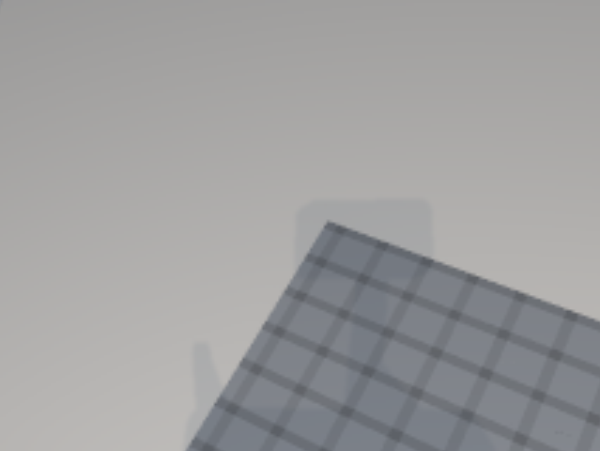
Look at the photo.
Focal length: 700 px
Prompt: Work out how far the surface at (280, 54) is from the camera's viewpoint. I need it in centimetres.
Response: 60.3 cm from the camera.

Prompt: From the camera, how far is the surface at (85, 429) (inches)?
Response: It's roughly 15.5 in from the lens.

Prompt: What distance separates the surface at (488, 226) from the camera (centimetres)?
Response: Around 49.5 cm.

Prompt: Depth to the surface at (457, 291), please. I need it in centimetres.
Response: I'd estimate 46.2 cm.

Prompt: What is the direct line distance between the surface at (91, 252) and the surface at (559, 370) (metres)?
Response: Estimated: 0.306 m.

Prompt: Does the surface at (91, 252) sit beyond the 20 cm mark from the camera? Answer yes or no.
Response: Yes

